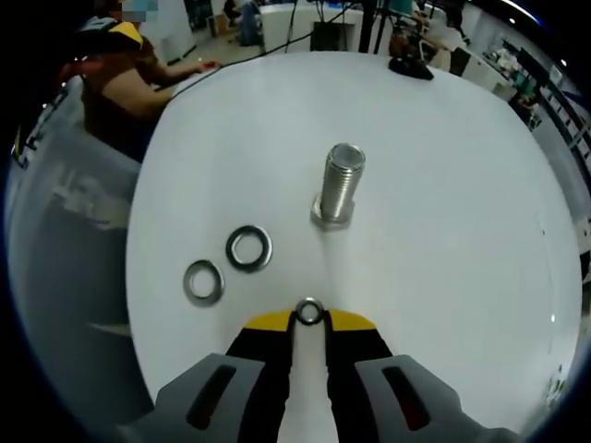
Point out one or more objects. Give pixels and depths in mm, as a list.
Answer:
- small washer (310, 311): 124 mm

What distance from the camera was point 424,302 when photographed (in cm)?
12.2

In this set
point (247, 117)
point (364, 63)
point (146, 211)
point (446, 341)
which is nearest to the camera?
point (446, 341)

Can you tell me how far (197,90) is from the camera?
0.242 meters

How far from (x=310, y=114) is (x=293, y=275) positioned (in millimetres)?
172

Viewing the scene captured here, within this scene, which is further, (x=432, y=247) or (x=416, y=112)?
(x=416, y=112)

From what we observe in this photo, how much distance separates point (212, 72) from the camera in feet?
0.820

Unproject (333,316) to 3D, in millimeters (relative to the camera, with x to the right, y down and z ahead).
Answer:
(17, 49, 97)

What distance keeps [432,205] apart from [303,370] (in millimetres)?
174

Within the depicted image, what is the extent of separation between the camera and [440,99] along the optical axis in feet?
0.766

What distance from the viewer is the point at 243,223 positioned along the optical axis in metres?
0.149

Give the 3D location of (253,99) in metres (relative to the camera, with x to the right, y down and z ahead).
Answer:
(-0.064, -0.167, 0.214)

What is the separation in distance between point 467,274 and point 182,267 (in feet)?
0.815

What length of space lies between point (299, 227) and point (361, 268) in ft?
0.179

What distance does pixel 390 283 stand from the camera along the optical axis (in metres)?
0.129

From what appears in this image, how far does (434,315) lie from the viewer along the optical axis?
0.117 m

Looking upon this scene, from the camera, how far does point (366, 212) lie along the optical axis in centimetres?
15.0
